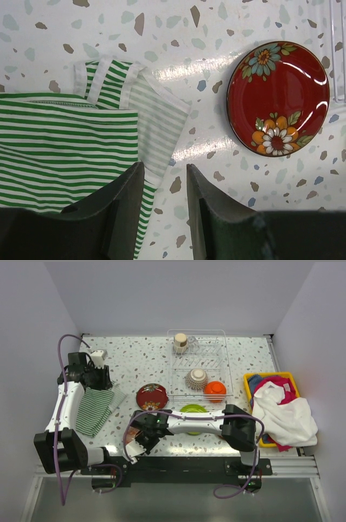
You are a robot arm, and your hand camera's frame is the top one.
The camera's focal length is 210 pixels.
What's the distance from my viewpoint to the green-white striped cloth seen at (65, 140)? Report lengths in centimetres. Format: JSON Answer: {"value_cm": 25.6}
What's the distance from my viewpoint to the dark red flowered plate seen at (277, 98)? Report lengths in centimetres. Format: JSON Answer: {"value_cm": 30.4}
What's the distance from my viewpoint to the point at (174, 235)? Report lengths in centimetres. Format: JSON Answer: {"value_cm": 31.6}
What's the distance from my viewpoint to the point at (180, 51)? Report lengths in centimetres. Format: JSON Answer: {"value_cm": 27.9}
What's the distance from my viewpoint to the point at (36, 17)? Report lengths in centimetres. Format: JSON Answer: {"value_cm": 24.7}
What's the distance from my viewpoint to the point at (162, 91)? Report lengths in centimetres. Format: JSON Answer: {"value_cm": 27.2}
